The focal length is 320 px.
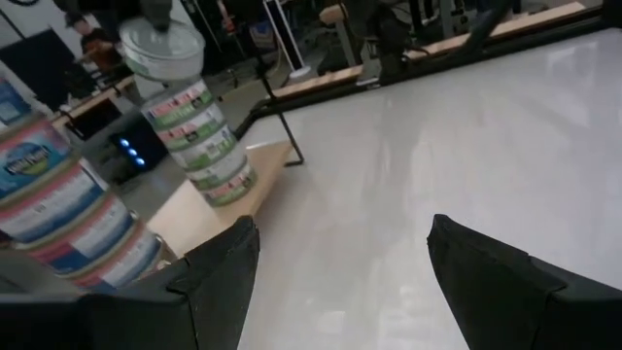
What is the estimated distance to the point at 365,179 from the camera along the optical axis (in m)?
0.458

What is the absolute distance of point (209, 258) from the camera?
0.074 m

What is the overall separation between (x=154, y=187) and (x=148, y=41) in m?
2.794

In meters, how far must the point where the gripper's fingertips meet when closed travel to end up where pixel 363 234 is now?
0.274

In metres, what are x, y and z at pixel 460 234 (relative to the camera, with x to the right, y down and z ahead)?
(0.041, 0.016, 0.087)

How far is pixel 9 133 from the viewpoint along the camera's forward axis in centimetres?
23.2

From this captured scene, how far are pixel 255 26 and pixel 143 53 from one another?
413.1 centimetres

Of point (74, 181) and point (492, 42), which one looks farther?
point (492, 42)

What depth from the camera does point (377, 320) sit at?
287mm

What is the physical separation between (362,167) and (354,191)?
54mm

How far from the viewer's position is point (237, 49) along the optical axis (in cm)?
427.4

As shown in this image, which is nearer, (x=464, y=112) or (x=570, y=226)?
(x=570, y=226)

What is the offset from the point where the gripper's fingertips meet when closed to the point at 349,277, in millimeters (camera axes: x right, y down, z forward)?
(27, 87, 225)

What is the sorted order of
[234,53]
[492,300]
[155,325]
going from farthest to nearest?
[234,53]
[492,300]
[155,325]

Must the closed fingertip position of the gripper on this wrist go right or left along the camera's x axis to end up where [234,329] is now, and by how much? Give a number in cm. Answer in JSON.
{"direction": "left", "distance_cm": 3.1}

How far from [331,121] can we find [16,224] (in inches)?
20.25

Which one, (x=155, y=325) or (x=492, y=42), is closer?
(x=155, y=325)

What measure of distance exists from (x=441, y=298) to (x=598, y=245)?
0.140 meters

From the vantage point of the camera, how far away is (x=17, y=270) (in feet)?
7.844

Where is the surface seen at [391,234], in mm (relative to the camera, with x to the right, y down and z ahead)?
(88, 65, 360)

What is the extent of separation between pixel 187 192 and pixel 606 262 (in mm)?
530

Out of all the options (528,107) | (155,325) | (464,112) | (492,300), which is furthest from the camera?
(464,112)

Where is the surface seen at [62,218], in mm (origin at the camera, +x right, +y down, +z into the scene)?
(-210, 34, 260)

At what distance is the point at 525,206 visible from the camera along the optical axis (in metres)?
0.324

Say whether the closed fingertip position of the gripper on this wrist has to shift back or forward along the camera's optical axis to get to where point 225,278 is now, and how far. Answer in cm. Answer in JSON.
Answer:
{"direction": "back", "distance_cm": 3.4}

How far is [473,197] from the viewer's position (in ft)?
1.174

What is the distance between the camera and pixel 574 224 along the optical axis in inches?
11.39
